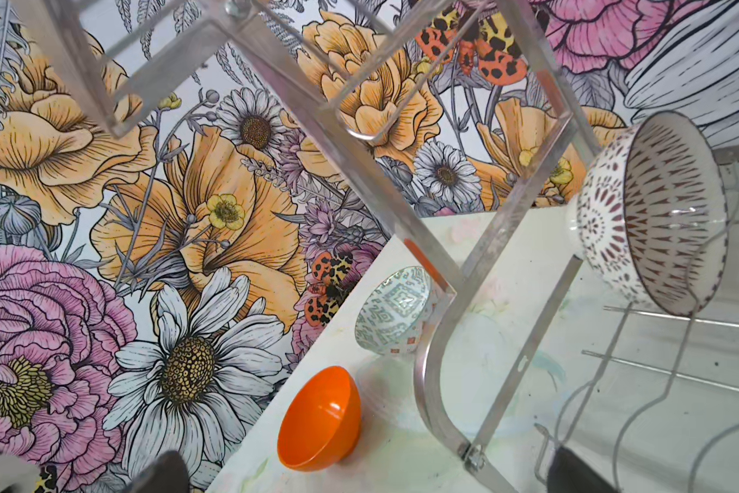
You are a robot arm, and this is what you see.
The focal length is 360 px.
If I push the dish rack @ (239, 20) from its right side, will it move toward the centre or away from the centre of the photo? away from the centre
If one sentence says the dish rack @ (239, 20) is not left of centre and another says the dish rack @ (239, 20) is not right of centre, which sentence is wrong, the second or the first? the first
